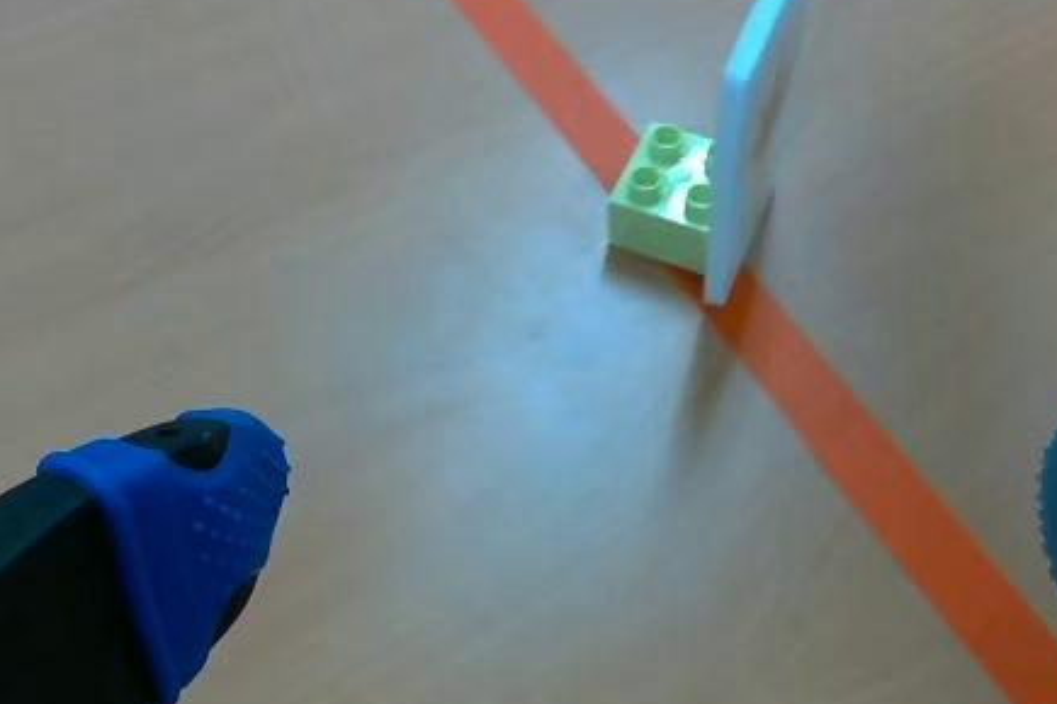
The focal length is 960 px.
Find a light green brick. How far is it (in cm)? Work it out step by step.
Position in the image: (659, 207)
Endpoints: (655, 257), (665, 124)
Apparent size = sqrt((665 - 655)**2 + (257 - 124)**2) = 133 px
Physical size ~ 3.6 cm
Distance = focal length * physical size / apparent size = 960 * 3.6 / 133 = 26.0 cm
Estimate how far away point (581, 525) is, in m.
0.228
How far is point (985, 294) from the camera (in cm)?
25.8
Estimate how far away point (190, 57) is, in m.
0.279
